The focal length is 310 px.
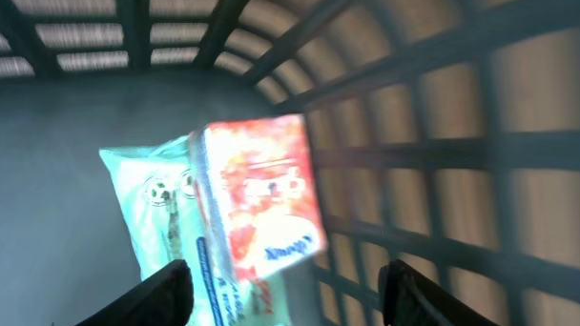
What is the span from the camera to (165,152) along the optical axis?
0.152 meters

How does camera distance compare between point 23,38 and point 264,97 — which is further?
point 264,97

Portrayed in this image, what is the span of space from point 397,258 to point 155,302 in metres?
0.107

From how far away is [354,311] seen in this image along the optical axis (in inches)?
7.07

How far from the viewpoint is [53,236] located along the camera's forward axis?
0.146 metres

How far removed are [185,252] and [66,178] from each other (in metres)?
0.067

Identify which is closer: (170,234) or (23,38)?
(23,38)

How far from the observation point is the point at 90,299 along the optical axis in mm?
152

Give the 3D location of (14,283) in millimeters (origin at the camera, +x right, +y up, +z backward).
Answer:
(-127, -56, -141)

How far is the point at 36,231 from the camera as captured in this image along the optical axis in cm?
14.3

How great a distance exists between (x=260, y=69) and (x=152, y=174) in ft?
0.256

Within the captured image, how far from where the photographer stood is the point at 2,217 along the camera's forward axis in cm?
13.8

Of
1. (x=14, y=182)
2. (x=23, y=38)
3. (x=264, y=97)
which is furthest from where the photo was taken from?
(x=264, y=97)

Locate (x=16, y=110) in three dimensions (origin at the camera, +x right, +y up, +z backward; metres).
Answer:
(-0.122, 0.024, -0.137)

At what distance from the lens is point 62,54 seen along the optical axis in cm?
12.5

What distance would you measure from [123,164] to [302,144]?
8.6 cm

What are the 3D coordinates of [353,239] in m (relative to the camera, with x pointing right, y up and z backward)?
(0.034, -0.041, -0.163)

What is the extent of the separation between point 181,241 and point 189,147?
0.149 feet

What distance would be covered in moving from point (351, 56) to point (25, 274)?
0.177 metres

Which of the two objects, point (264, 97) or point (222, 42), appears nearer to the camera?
point (222, 42)

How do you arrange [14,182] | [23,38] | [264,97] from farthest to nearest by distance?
[264,97] > [14,182] > [23,38]

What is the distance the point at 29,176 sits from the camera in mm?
141

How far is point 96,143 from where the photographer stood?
0.152 m
